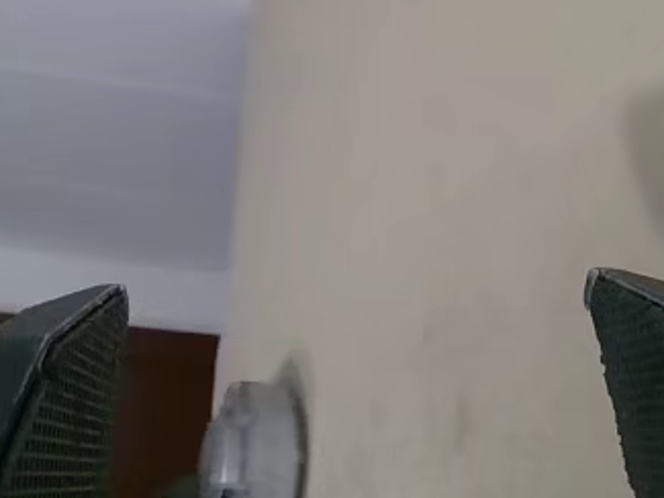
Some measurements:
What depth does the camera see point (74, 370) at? ~80 millimetres.
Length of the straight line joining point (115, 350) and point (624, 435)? ~62 millimetres.
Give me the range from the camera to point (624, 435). ~98 millimetres.
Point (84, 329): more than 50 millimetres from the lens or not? Yes.
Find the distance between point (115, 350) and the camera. ~98 millimetres.
